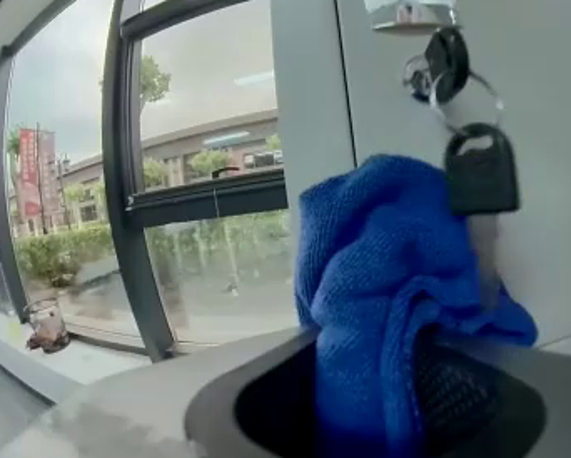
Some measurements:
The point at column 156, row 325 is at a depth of 44 inches.
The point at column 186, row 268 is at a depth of 43 inches.
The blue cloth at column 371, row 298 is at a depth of 3 inches.
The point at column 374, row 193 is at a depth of 3 inches.
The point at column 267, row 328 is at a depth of 41 inches.
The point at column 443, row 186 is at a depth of 3 inches.
